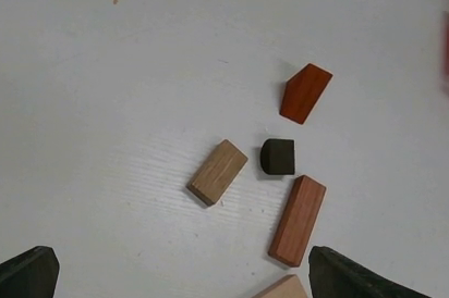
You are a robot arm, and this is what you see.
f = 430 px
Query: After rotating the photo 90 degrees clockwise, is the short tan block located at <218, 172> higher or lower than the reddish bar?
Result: higher
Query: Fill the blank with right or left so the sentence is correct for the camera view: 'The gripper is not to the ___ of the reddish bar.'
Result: right
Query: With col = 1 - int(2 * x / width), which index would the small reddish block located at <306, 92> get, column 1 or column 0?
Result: column 0
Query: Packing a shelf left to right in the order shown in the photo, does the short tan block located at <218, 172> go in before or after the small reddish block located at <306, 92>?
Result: before
